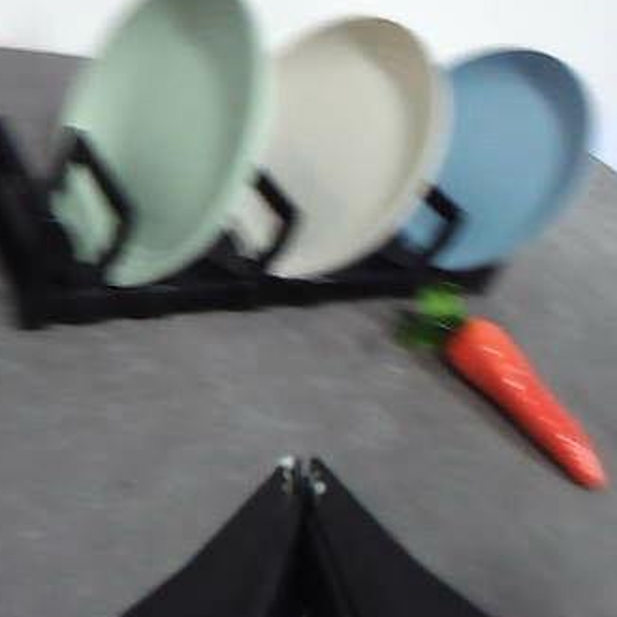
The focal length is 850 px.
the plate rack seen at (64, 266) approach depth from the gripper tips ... 36 cm
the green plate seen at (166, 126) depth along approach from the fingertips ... 44 cm
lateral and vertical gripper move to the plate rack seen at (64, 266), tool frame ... 14 cm left, 8 cm down
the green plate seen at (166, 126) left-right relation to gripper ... Left
